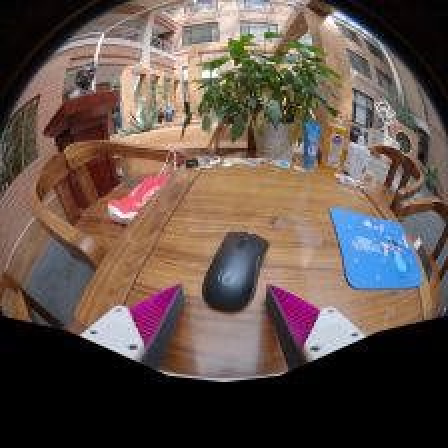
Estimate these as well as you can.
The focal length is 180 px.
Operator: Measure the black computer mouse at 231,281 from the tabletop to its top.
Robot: 3.3cm
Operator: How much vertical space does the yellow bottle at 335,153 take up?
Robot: 16.4cm
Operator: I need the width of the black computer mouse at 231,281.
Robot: 5.6cm
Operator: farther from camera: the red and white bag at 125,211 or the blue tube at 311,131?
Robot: The red and white bag
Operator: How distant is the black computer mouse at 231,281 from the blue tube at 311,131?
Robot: 52.2cm
